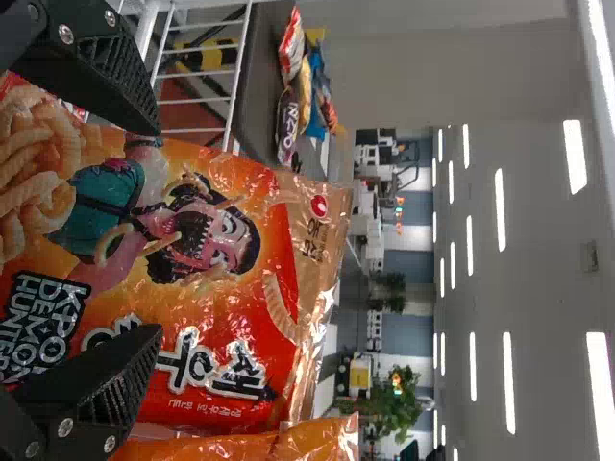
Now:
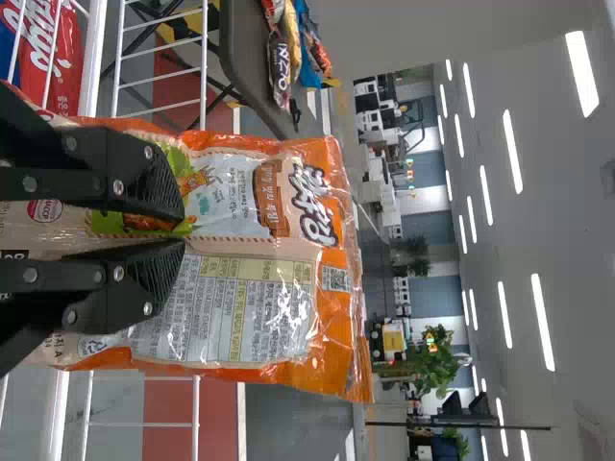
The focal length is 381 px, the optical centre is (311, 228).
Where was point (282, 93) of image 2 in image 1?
[286, 151]
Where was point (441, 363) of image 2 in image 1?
[404, 406]
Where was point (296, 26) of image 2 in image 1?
[309, 84]
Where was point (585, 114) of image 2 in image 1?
[572, 192]
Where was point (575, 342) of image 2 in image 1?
[537, 408]
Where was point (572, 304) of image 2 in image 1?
[539, 370]
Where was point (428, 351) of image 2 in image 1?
[392, 391]
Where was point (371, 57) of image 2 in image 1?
[378, 111]
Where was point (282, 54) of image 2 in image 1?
[291, 113]
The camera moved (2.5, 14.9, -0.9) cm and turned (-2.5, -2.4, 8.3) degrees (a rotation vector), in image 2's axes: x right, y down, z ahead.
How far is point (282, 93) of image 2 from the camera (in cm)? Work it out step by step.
Same point in image 1: (286, 151)
Lens distortion: small
Without the rotation = (286, 151) rotated by (2.5, 2.4, -8.3) degrees = (290, 137)
Shift in y = 137 - 93 = 44 px
Pixels from centre = 137 - 228 = -91 px
Depth = (focal length * move down - pixels from centre * move ahead) / shift = (381 * 14.9 - (-91) * (-0.9)) / 44 = (5676.9 - 81.9) / 44 = 5595 / 44 = 127.2 cm
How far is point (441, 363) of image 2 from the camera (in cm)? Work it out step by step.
Same point in image 1: (404, 406)
Lens distortion: small
Without the rotation = (404, 406) rotated by (2.5, 2.4, -8.3) degrees = (443, 372)
Shift in y = 372 - 363 = 9 px, too small to triangulate
Estimated depth ~ 687.7 cm
